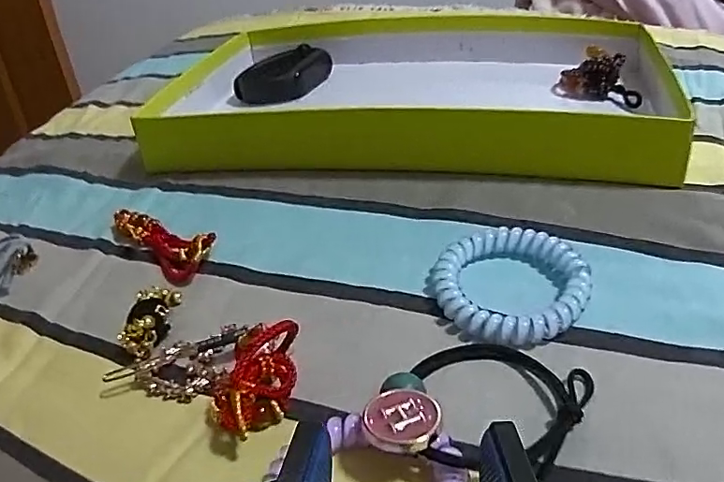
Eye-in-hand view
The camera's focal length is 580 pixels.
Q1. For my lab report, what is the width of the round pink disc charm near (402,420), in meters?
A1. 0.020 meters

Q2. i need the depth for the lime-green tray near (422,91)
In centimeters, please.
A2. 32.8 centimeters

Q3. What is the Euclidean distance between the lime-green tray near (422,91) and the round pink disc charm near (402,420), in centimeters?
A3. 23.8 centimeters

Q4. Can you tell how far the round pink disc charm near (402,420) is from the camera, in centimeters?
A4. 14.6 centimeters

